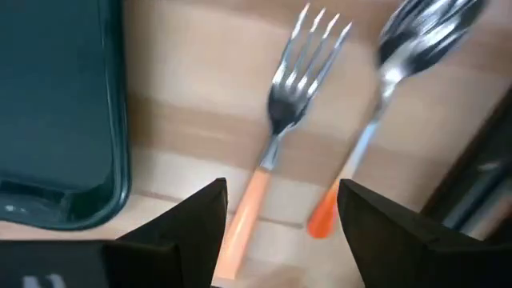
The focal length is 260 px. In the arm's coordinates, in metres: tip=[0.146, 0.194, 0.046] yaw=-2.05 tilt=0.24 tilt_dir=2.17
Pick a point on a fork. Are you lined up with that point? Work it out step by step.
Fork: pixel (276, 127)
Where the gripper would land: (287, 125)
Error right in the image ~ -0.007 m
Error up in the image ~ -0.002 m
Image right, in the arm's axes = (cos(yaw), sin(yaw)) = (cos(-2.05), sin(-2.05)) = (-0.461, -0.887)
Image up, in the arm's axes = (-sin(yaw), cos(yaw)) = (0.887, -0.461)
Move = error right * image right + error up * image up = -0.007 * (-0.461, -0.887) + (-0.002) * (0.887, -0.461) = (0.001, 0.007) m
Goal = tip + move = (0.146, 0.194) + (0.001, 0.007) = (0.147, 0.201) m
Length of the move = sqrt(0.001**2 + 0.007**2) = 0.007 m
Lined up (within 0.02 m)? 0.007 < 0.02, so yes
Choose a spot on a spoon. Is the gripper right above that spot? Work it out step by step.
Spoon: pixel (384, 88)
Where the gripper would land: (287, 125)
Error right in the image ~ 0.052 m
Error up in the image ~ 0.025 m
Image right, in the arm's axes = (cos(yaw), sin(yaw)) = (cos(-2.05), sin(-2.05)) = (-0.461, -0.887)
Image up, in the arm's axes = (-sin(yaw), cos(yaw)) = (0.887, -0.461)
Move = error right * image right + error up * image up = 0.052 * (-0.461, -0.887) + 0.025 * (0.887, -0.461) = (-0.002, -0.058) m
Goal = tip + move = (0.146, 0.194) + (-0.002, -0.058) = (0.144, 0.136) m
Length of the move = sqrt((-0.002)**2 + (-0.058)**2) = 0.058 m
Lined up (within 0.02 m)? 0.058 >= 0.02, so no
